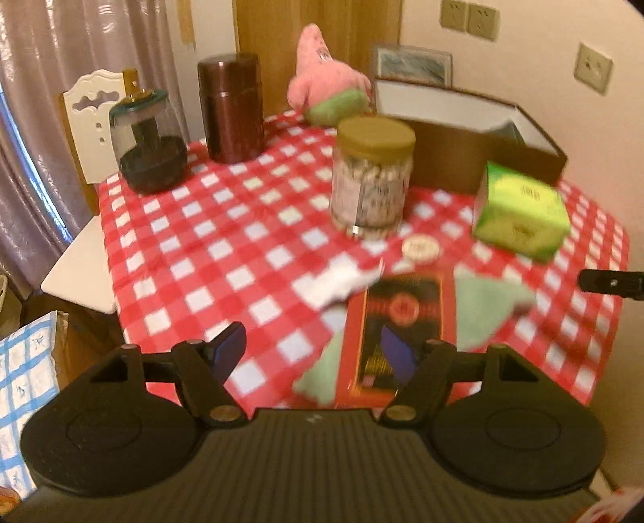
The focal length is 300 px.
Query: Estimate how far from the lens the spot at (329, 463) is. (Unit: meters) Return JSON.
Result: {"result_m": 0.046}
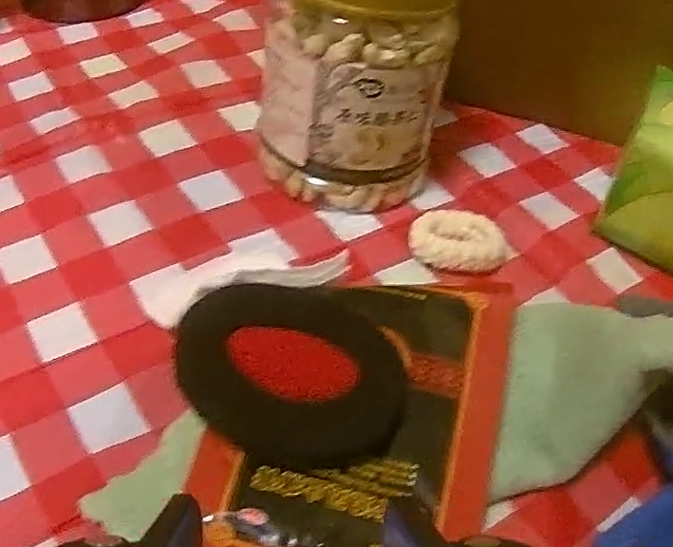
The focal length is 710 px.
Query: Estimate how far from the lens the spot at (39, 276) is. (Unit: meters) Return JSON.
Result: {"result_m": 0.333}
